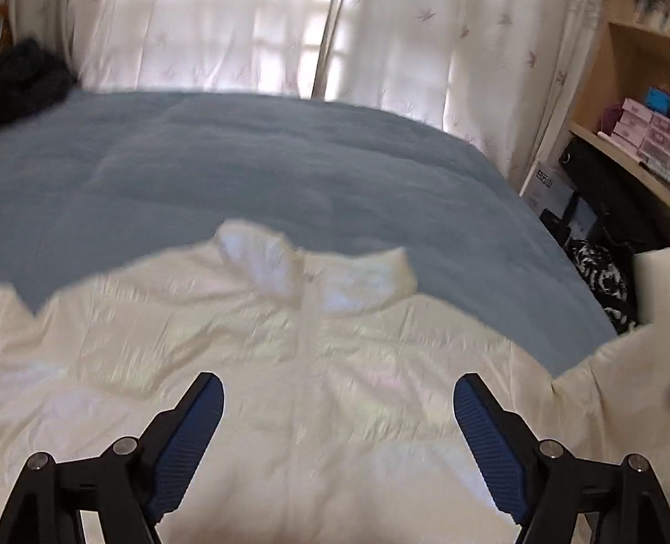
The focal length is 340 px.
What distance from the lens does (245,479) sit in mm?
213

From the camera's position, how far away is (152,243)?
408 mm

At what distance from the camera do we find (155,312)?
0.963 feet

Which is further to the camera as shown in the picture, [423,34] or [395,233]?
[423,34]

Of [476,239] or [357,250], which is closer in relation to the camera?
[357,250]

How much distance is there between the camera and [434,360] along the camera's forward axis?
13.28 inches

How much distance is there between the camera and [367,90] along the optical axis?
3.560ft

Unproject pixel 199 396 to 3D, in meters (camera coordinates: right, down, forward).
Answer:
(-0.041, 0.037, 0.091)

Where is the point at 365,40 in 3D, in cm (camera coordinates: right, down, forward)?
(10.2, -78.7, 95.9)

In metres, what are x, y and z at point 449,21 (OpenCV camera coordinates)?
(0.380, -0.848, 0.867)

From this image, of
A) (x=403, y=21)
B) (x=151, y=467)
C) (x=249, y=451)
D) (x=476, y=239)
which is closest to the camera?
(x=151, y=467)

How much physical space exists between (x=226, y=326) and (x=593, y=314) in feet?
2.027

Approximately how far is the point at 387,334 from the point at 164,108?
2.887 ft

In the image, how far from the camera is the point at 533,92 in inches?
35.74

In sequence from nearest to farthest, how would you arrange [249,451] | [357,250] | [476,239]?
[249,451] < [357,250] < [476,239]

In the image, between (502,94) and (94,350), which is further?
(502,94)

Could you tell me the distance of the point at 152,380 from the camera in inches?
9.90

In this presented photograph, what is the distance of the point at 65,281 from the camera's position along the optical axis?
0.329 meters

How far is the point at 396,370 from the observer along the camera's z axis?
32.0cm

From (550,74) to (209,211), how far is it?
46.58 inches

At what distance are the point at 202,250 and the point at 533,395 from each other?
404 millimetres

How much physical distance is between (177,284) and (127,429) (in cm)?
15.2

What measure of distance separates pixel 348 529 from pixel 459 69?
1286 millimetres
